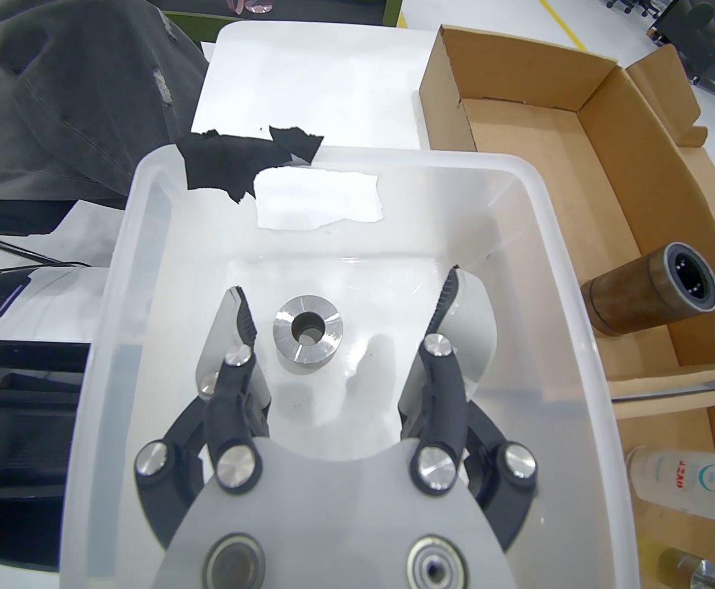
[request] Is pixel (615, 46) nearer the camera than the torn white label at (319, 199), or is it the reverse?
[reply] the torn white label at (319, 199)
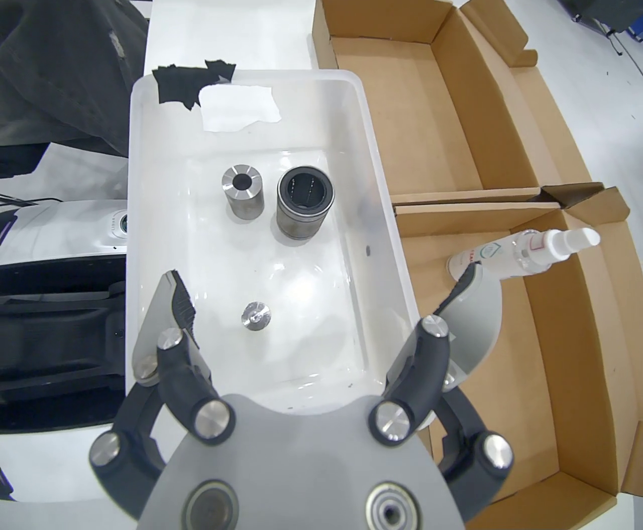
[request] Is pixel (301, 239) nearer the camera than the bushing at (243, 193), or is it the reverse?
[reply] the bushing at (243, 193)
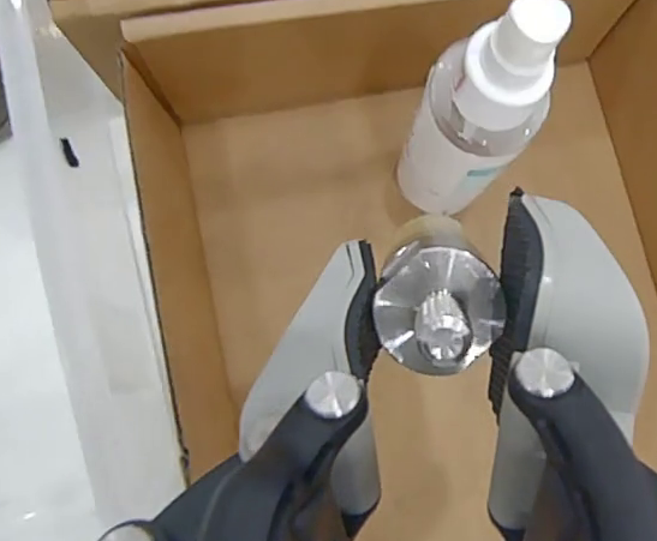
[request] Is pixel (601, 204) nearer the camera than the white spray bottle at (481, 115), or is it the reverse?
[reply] the white spray bottle at (481, 115)
